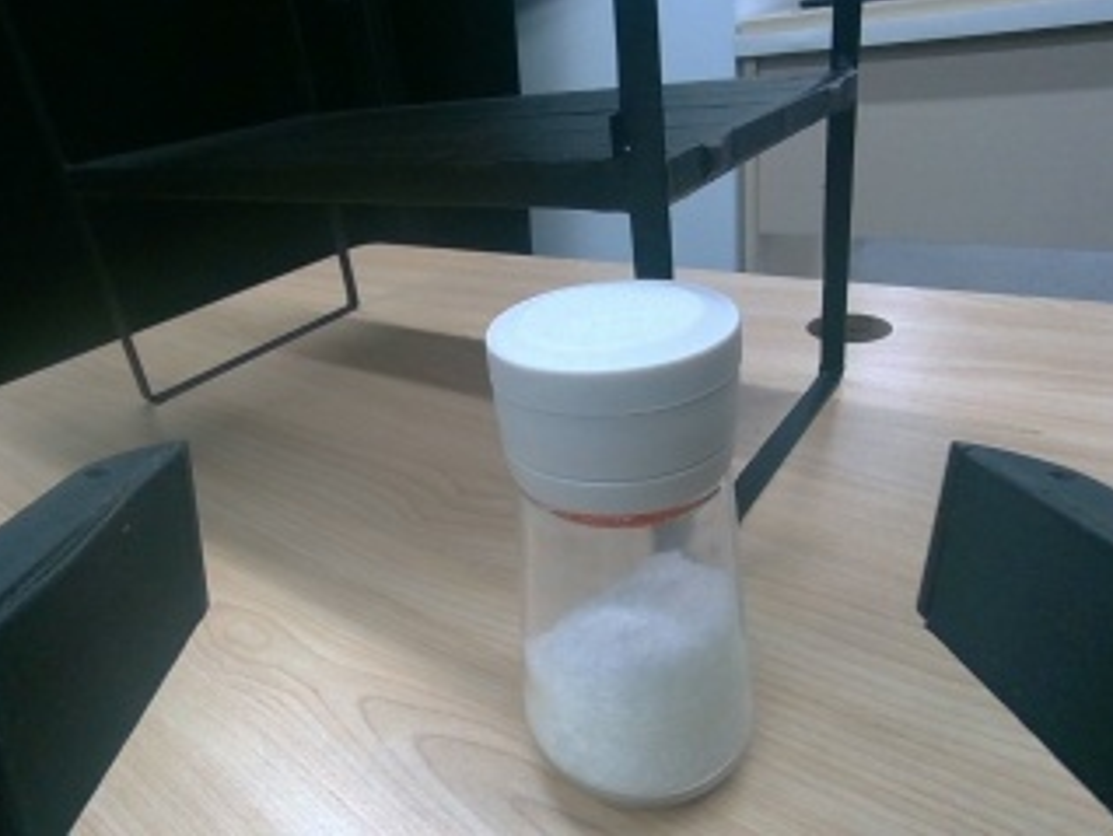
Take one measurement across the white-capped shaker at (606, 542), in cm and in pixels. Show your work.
Physical size ≈ 5.3 cm
Opposite edges: (525, 545), (738, 539)
Size in the image = √((738 - 525)² + (545 - 539)²) = 213 px
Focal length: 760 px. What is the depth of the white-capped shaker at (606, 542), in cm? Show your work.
Distance from the camera = focal length · physical size / size in the image = 760 · 5.3 / 213 = 18.9 cm
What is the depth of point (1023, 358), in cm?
41.4
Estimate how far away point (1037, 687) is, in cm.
7.8
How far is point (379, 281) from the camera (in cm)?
72.1
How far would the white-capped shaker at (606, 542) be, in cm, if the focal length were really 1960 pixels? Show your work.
Distance from the camera = focal length · physical size / size in the image = 1960 · 5.3 / 213 = 48.8 cm
